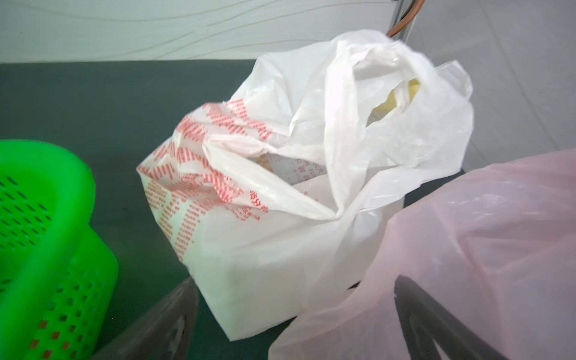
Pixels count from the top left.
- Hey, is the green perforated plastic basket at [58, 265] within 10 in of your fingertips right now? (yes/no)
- yes
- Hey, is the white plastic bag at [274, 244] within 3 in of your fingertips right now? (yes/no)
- yes
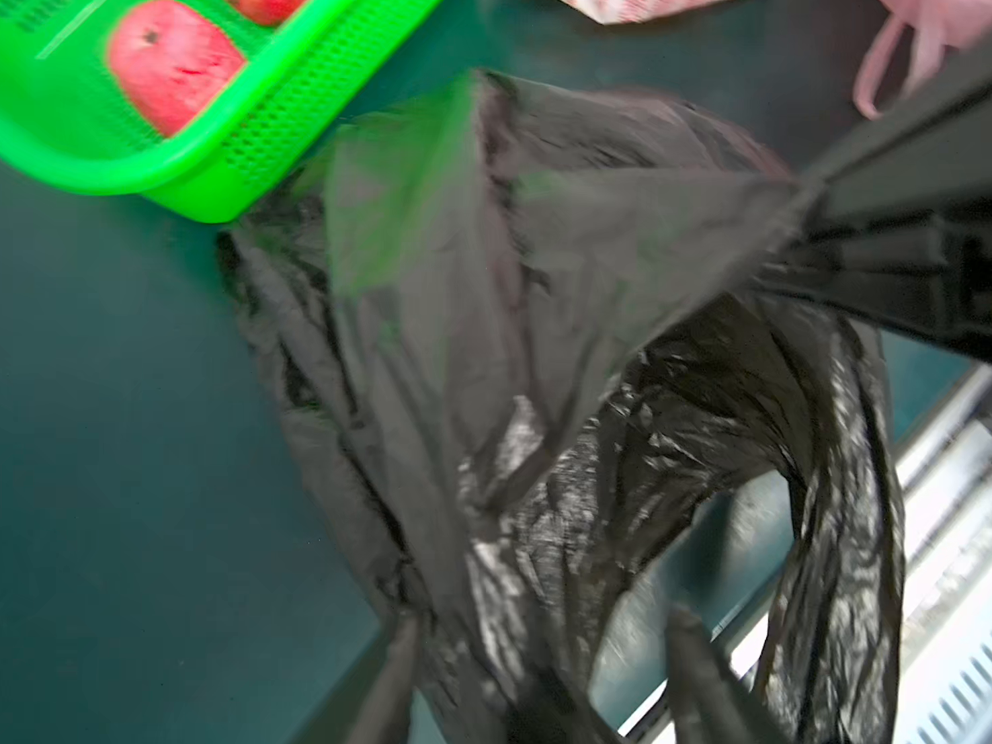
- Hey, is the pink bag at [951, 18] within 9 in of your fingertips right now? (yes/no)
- no
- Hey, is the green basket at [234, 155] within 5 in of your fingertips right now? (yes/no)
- no
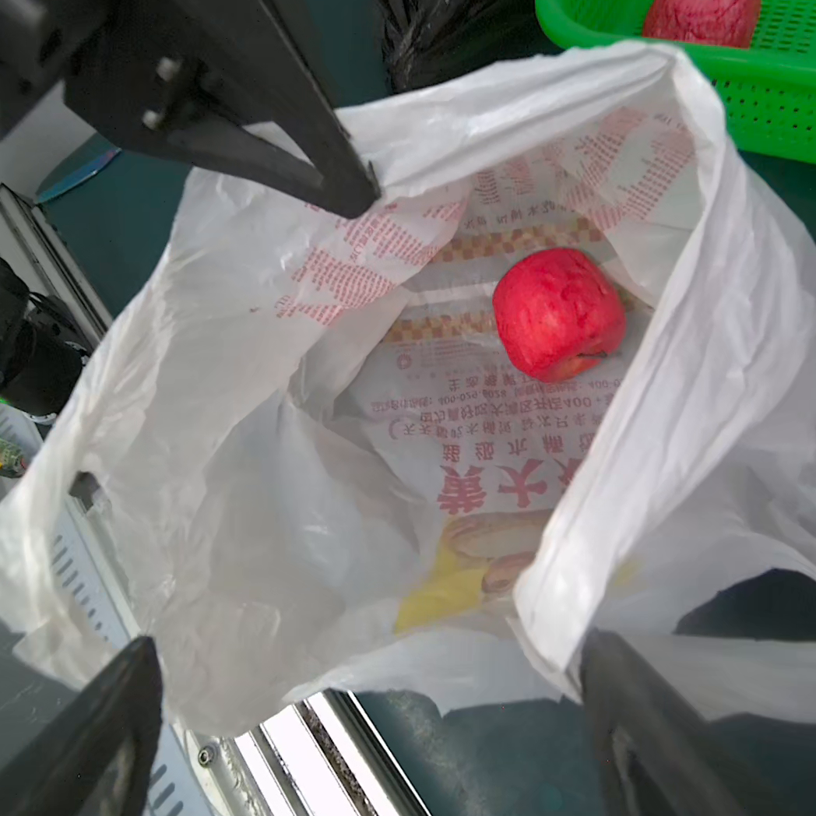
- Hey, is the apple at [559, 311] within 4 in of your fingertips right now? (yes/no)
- no
